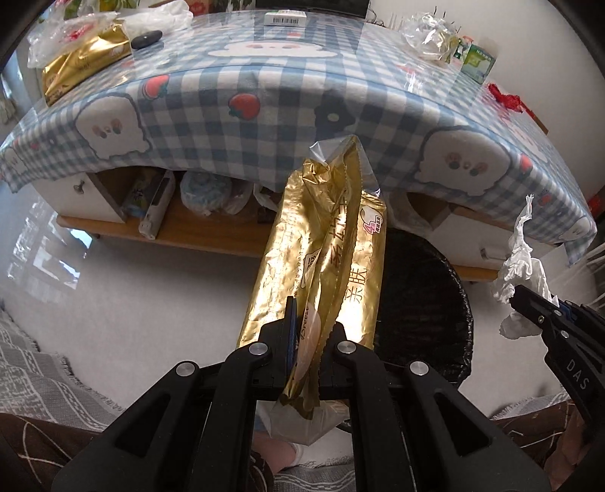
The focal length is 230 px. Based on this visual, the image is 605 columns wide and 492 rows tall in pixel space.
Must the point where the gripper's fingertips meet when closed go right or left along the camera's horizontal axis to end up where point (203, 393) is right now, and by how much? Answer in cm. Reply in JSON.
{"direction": "left", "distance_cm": 3.1}

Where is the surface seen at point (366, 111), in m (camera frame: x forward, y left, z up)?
(0.138, -0.047, 0.096)

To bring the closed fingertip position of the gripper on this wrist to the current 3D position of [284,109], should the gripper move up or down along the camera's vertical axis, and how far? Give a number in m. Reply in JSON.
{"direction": "up", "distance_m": 0.132}

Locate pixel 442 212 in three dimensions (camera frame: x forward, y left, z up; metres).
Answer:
(0.295, -0.209, 0.053)

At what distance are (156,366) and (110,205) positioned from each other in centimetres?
36.6

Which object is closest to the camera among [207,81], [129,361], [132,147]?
[207,81]

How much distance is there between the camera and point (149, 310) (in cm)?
46.5

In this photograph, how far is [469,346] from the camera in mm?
247

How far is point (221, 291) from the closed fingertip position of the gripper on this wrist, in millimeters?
422

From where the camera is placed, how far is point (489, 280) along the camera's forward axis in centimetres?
42.2

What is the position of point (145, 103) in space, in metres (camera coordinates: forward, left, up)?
(0.128, 0.125, 0.116)

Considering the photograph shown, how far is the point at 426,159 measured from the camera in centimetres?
16.8

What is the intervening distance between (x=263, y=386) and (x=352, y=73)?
0.194 m

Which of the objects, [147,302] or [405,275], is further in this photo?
[147,302]

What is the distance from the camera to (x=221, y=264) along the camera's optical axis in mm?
534

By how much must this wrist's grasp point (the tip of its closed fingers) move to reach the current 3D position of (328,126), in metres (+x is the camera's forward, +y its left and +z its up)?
(0.025, -0.021, 0.125)

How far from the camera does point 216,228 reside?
40.1 centimetres

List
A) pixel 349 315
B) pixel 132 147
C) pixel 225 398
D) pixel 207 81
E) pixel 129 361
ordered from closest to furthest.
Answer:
pixel 225 398
pixel 349 315
pixel 207 81
pixel 132 147
pixel 129 361

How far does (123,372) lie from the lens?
0.389m

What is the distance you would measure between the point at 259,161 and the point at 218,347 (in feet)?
1.374

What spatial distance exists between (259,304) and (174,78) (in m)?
0.171

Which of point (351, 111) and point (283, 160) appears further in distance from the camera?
point (283, 160)

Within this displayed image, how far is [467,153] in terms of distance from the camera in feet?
0.487

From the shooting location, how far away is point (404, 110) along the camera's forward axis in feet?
0.434

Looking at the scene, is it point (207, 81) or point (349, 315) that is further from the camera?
point (207, 81)

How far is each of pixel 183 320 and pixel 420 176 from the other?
1.719 ft

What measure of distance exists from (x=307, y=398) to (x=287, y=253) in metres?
0.067
